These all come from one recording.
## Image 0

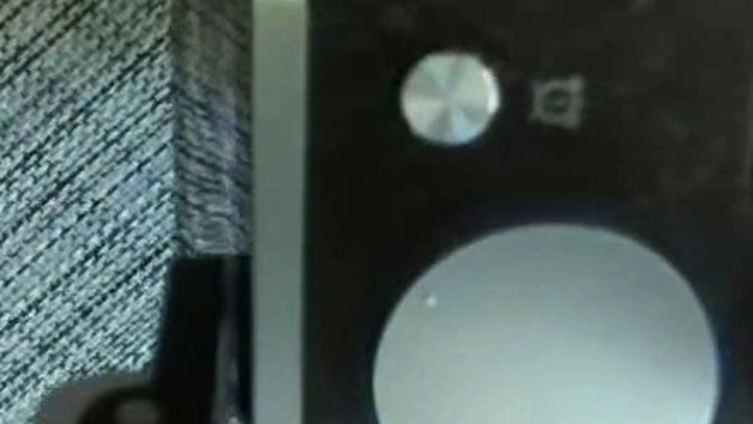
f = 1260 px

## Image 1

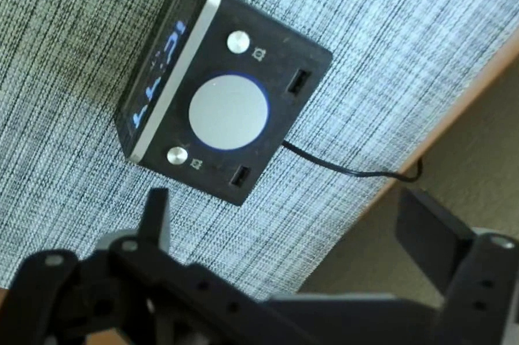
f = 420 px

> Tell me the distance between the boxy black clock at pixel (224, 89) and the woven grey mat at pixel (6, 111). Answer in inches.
5.8 inches.
